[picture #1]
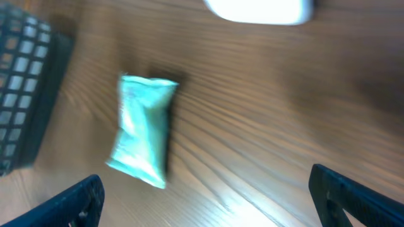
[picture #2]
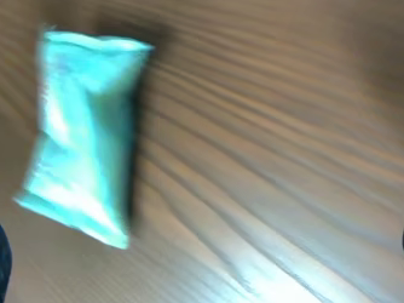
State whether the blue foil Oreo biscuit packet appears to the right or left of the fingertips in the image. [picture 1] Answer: Left
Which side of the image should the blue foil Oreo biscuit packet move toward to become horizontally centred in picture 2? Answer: Right
